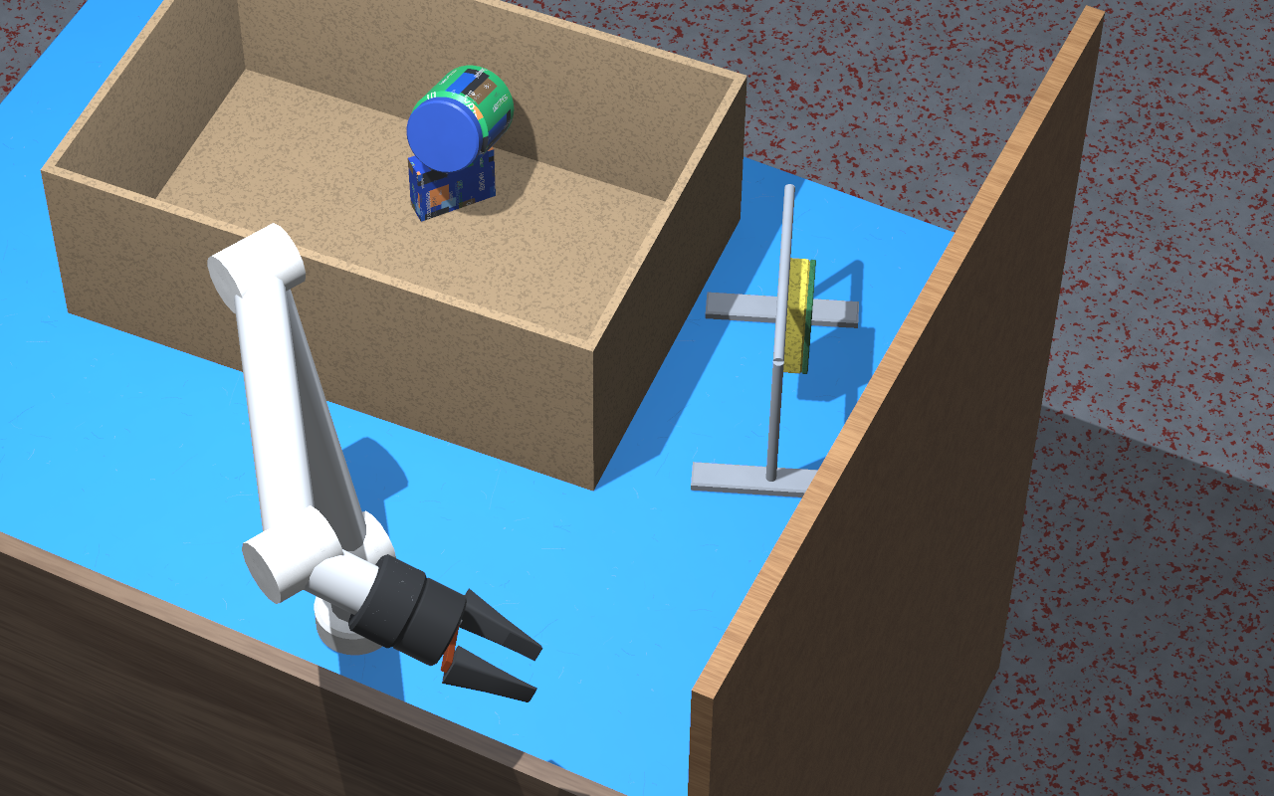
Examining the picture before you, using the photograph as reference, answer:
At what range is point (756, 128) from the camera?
15.559 feet

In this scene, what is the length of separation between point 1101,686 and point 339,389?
1194mm

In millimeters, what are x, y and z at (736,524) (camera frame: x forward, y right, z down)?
(3356, 99, 127)

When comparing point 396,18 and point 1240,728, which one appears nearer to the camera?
point 396,18

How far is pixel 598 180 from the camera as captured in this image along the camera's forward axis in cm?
364.3

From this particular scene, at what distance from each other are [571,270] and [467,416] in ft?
0.87

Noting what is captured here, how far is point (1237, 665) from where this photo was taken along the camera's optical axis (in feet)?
13.69

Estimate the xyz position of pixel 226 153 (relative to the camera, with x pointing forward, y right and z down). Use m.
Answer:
(3.664, -0.448, -0.266)

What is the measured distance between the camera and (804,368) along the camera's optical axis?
3388 millimetres

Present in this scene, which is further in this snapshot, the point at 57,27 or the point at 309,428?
the point at 57,27

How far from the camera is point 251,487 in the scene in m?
3.38

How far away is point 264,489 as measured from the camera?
289.0 centimetres

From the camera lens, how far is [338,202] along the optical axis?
3.62m

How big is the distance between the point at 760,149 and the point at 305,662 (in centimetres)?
180.1

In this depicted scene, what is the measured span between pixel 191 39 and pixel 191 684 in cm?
76.8

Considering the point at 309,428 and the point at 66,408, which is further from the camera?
the point at 66,408

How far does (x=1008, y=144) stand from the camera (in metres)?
3.17
